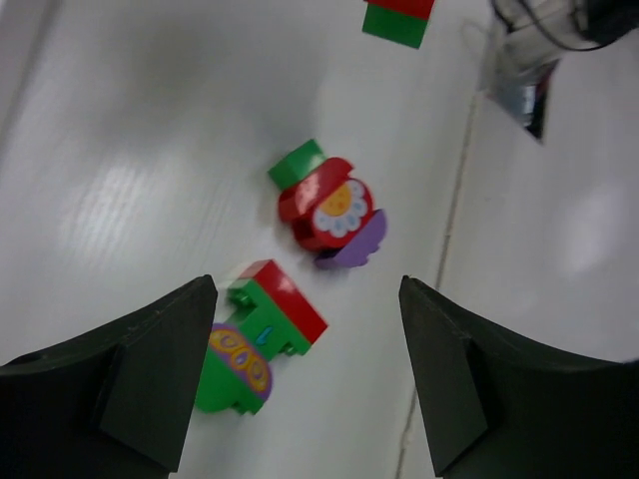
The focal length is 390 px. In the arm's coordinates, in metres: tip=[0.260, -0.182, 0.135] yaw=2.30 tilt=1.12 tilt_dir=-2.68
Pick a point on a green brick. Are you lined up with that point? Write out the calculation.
Green brick: at (386, 24)
Going straight down, the gripper lands at: (217, 300)
Gap right in the image ~ 0.040 m
Gap up in the image ~ 0.128 m
Image right, in the arm's axes = (cos(yaw), sin(yaw)) = (cos(2.30), sin(2.30)) = (-0.666, 0.746)
Image up, in the arm's axes = (-sin(yaw), cos(yaw)) = (-0.746, -0.666)
Move = gap right * image right + gap up * image up = 0.040 * (-0.666, 0.746) + 0.128 * (-0.746, -0.666) = (-0.122, -0.055) m
Target = tip + move = (0.260, -0.182) + (-0.122, -0.055) = (0.138, -0.237) m
Distance to move = sqrt((-0.122)**2 + (-0.055)**2) = 0.134 m
Lined up (within 0.02 m)? 0.134 >= 0.02, so no
